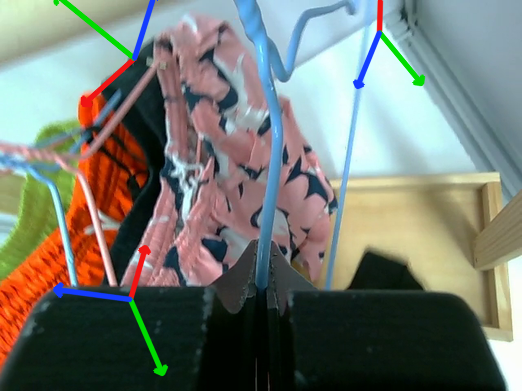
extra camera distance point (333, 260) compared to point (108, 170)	0.236 m
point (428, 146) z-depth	0.576 m
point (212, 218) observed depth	0.301 m
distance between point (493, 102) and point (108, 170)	0.602 m
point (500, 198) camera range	0.472 m
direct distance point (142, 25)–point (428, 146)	0.532 m
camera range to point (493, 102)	0.534 m
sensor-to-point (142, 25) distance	0.520 m
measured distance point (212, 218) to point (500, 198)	0.434 m
